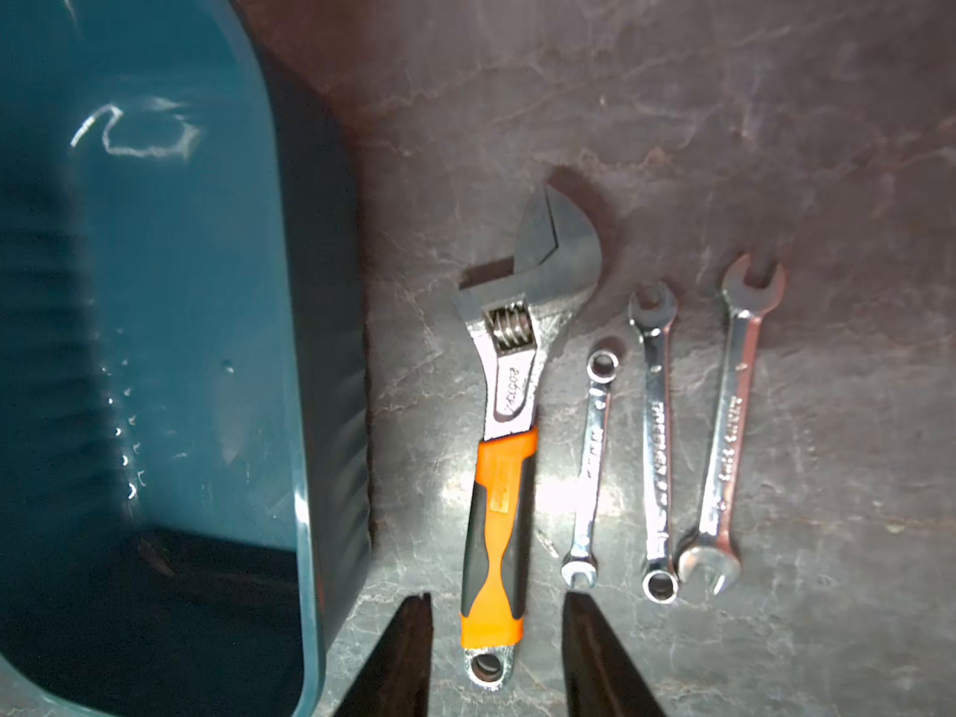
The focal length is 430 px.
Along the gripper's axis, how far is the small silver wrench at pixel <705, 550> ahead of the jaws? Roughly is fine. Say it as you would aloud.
Six centimetres.
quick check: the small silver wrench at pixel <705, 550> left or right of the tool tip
Right.
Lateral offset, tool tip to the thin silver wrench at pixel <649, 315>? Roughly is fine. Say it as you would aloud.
Right: six centimetres.
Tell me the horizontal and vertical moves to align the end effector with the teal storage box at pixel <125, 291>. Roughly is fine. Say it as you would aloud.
Left: seventeen centimetres; up: three centimetres.
